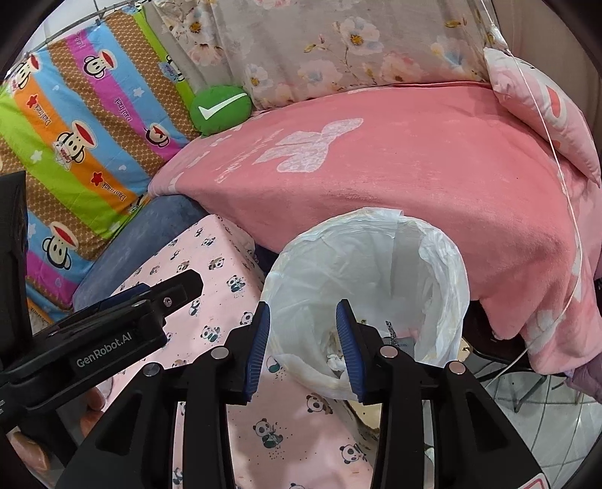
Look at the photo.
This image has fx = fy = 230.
Judging by depth only, is the point at (x=298, y=403) nearer to the viewer than the point at (x=202, y=319)?

Yep.

Estimate depth: the point at (x=353, y=198).

Roughly 360 millimeters.

quick q: the point at (x=218, y=129) under 2000 millimeters from the cam?

Yep.

Given the point at (x=432, y=206) and the point at (x=288, y=388), return the one closer to the camera.

The point at (x=288, y=388).

What's the depth of the point at (x=344, y=68) in this frame?

Roughly 707 millimeters.

